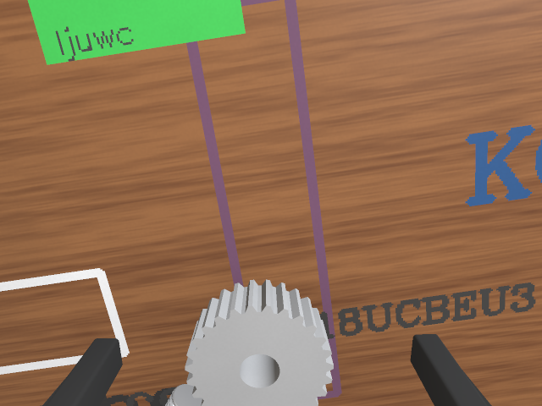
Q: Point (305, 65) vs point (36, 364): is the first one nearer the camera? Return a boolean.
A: true
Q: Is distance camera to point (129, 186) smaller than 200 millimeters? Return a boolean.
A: true
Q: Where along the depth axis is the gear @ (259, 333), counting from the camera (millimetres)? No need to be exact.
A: Around 103 millimeters.
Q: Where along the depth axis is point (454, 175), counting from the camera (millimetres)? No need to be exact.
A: About 108 millimeters from the camera.
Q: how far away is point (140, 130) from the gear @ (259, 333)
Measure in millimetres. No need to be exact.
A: Straight line: 69 millimeters.
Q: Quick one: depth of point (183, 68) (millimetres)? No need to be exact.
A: Depth: 99 millimeters.
